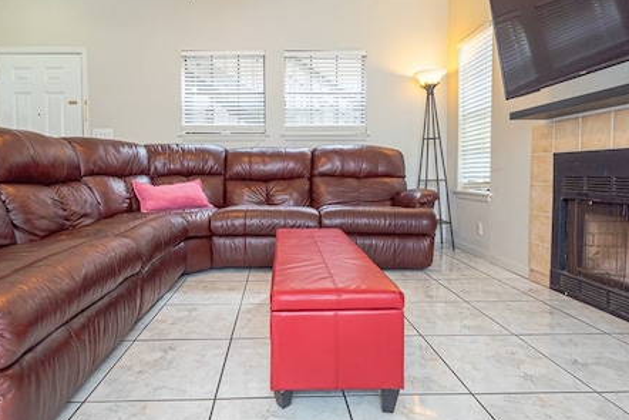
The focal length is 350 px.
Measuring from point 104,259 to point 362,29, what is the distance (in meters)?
3.61

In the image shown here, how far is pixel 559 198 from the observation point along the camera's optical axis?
253 centimetres

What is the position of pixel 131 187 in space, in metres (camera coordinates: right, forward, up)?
(-1.61, 2.85, 0.20)

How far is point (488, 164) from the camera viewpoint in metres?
3.34

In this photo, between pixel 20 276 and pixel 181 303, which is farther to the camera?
pixel 181 303

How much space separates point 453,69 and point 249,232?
9.22ft

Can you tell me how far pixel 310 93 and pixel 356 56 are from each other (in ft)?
2.10

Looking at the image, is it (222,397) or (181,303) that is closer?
(222,397)

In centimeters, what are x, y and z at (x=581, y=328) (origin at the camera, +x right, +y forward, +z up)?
(132, 204, -58)

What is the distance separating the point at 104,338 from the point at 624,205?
2708mm

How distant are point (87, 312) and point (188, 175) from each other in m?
2.24

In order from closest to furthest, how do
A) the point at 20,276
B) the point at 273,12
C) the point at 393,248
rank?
the point at 20,276
the point at 393,248
the point at 273,12

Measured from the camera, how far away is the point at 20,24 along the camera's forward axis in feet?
10.8

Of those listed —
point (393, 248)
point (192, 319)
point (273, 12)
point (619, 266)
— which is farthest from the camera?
point (273, 12)

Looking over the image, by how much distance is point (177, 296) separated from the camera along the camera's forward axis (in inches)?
87.3

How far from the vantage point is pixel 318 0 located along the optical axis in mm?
3710

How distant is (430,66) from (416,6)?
667mm

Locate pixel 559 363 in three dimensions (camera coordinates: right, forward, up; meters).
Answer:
(0.99, 1.66, -0.62)

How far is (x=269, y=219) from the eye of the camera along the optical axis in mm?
2752

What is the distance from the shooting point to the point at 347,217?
112 inches

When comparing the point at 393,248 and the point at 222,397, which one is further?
the point at 393,248

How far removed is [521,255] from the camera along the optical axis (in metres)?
2.94

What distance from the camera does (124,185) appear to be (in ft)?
9.14
